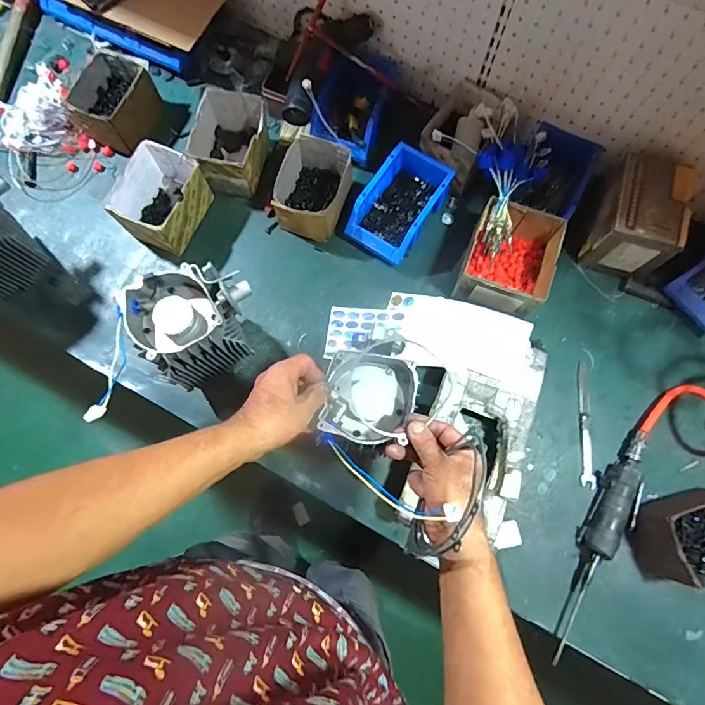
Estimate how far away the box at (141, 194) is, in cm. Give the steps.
Edge pixels: (185, 155), (136, 238)
True size parallel to the image plane: about 17.0 cm
Size in pixels = sqrt((185 - 136)^2 + (238 - 155)^2) = 96 px
Focal length: about 440 px
Distance from the camera = focal length * true size / size in pixels = 440 * 17.0 / 96 = 77.9 cm
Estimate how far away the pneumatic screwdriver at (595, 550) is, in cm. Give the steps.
Edge pixels: (645, 438), (552, 658)
True size parallel to the image plane: about 36.4 cm
Size in pixels = sqrt((645 - 552)^2 + (658 - 438)^2) = 239 px
Distance from the camera = focal length * true size / size in pixels = 440 * 36.4 / 239 = 67.0 cm
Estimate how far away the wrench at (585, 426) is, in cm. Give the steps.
Edge pixels: (584, 363), (588, 489)
True size parallel to the image plane: about 20.9 cm
Size in pixels = sqrt((588 - 584)^2 + (489 - 363)^2) = 126 px
Distance from the camera = focal length * true size / size in pixels = 440 * 20.9 / 126 = 73.0 cm
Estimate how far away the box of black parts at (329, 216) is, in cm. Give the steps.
Edge pixels: (328, 140), (293, 234)
True size parallel to the image plane: about 17.6 cm
Size in pixels = sqrt((328 - 293)^2 + (234 - 140)^2) = 100 px
Distance from the camera = focal length * true size / size in pixels = 440 * 17.6 / 100 = 77.4 cm
